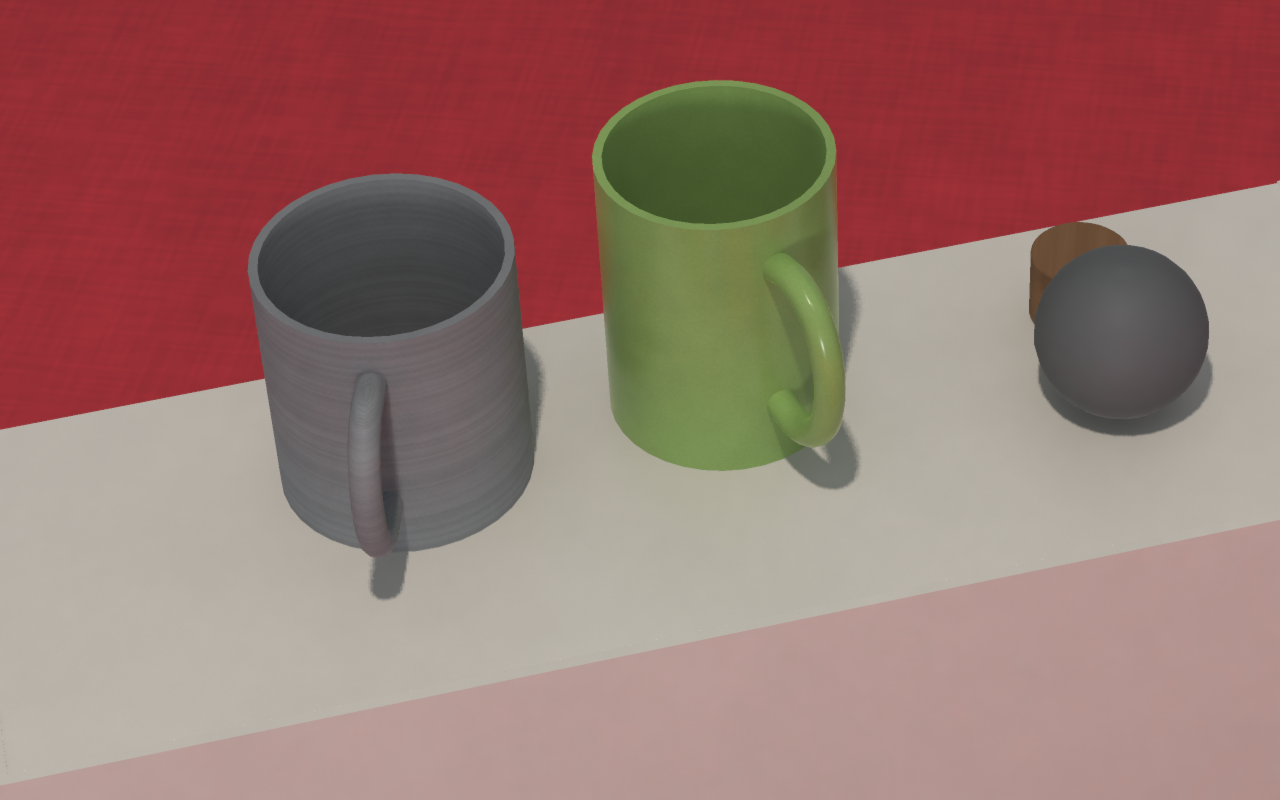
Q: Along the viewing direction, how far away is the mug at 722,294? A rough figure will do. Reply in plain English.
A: Roughly 1.10 meters.
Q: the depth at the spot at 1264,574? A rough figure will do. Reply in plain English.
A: That's 1.13 meters.
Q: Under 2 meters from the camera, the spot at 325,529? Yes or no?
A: Yes.
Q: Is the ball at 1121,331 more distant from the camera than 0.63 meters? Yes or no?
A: Yes.
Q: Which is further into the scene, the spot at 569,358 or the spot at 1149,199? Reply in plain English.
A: My answer is the spot at 1149,199.
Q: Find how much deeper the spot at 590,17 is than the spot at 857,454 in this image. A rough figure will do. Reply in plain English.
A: Around 0.90 meters, I think.
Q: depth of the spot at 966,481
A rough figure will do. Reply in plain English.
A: The camera is 1.14 meters from the spot at 966,481.
